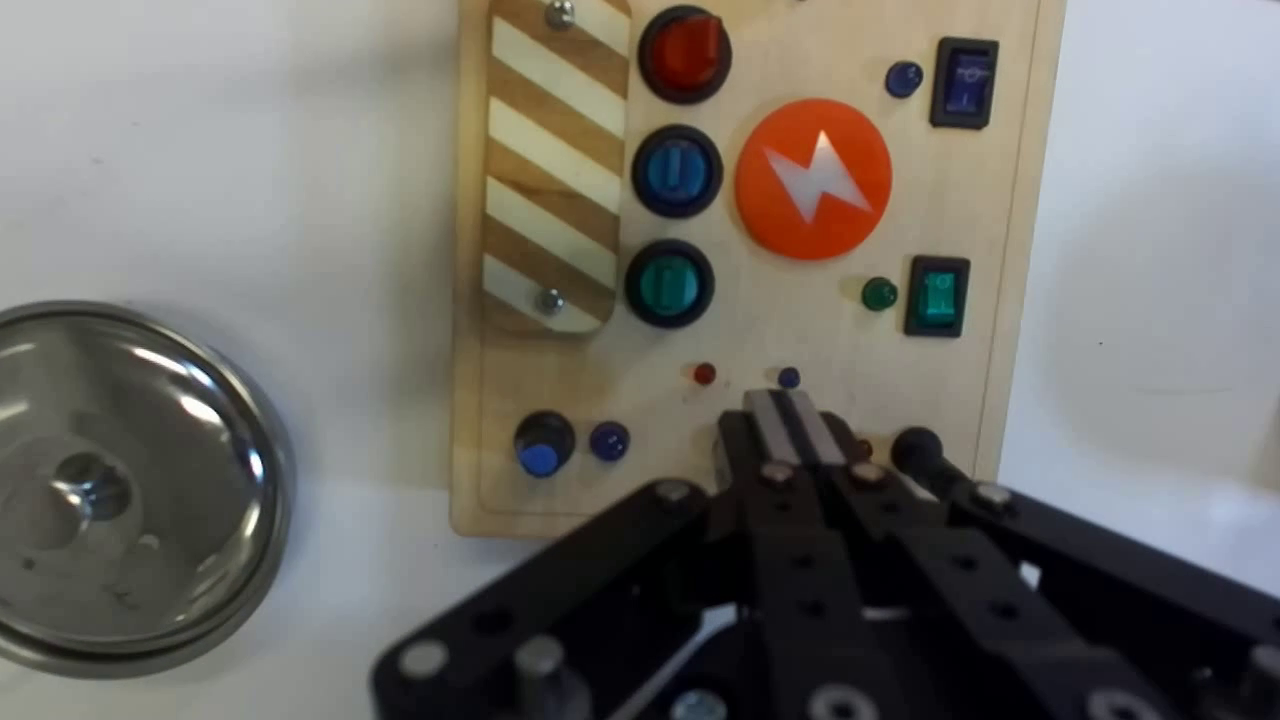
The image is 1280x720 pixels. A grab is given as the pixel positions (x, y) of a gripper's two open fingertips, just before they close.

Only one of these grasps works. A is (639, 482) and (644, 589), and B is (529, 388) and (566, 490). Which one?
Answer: B

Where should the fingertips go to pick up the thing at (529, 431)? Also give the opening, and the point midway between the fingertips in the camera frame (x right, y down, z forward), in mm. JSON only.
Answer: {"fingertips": [[539, 379], [547, 495]], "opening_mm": 32, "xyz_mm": [-25, 20, 188]}

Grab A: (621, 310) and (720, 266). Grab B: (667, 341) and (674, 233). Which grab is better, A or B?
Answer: B

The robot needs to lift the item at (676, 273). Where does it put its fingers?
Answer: [[665, 182], [674, 388]]

